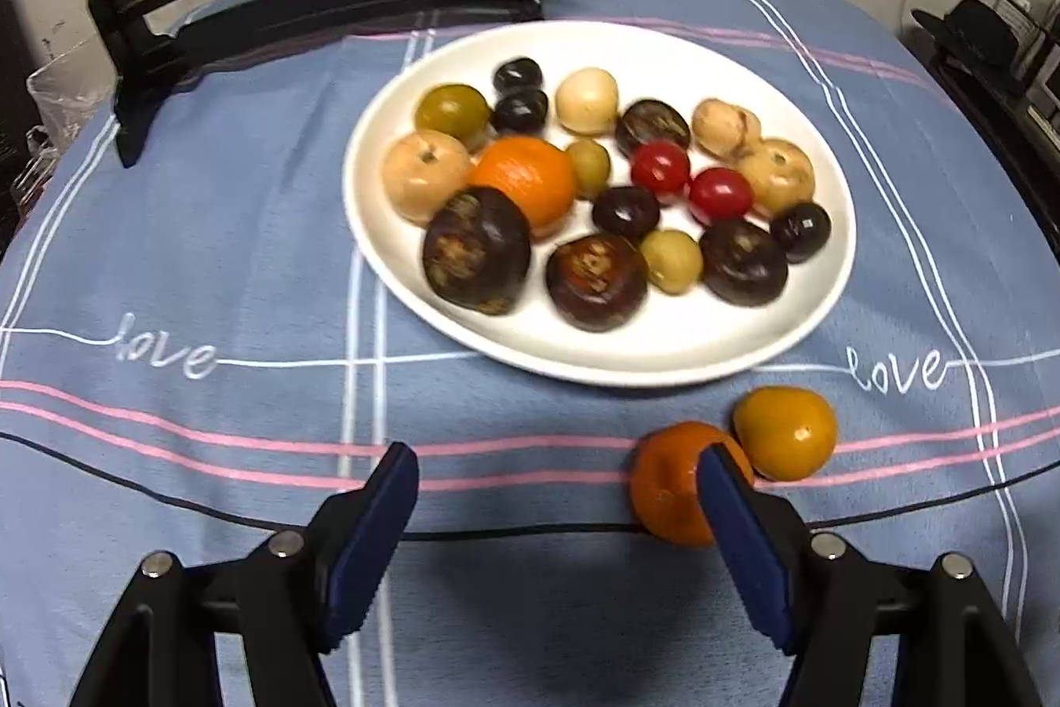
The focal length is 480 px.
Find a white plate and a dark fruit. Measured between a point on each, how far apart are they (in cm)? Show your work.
White plate: at (688, 339), depth ≈ 19.8 cm
Dark fruit: at (596, 275), depth ≈ 18.5 cm
Difference across the image ≈ 4.7 cm
Depth difference = 19.8 − 18.5 = 1.3 cm
Straight-line distance = √(difference across the image² + depth difference²) = √(4.7² + 1.3²) = 4.9 cm
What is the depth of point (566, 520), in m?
0.17
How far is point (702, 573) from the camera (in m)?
0.16
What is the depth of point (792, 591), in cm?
6.4
